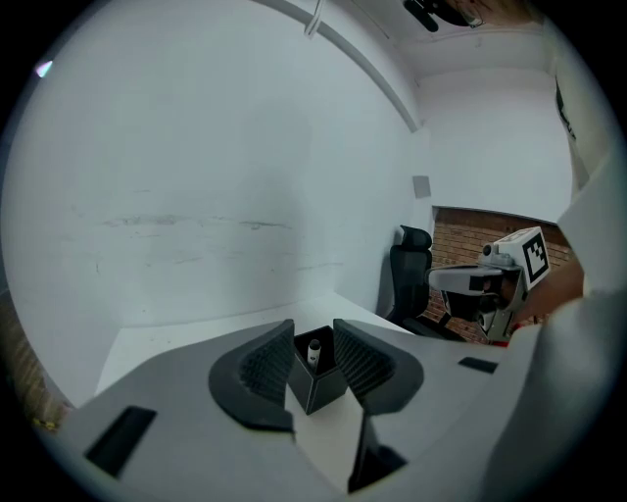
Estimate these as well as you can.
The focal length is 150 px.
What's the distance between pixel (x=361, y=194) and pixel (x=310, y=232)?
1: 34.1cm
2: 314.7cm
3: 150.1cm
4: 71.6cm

1

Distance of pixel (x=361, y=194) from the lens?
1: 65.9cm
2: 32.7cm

1

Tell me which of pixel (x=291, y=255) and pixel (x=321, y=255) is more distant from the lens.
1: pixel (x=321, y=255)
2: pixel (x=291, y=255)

1

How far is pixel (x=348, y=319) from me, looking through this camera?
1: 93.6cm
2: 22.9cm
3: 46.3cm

3

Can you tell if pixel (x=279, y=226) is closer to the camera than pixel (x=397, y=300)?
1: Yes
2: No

1

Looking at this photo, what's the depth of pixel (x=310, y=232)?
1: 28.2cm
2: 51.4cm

2

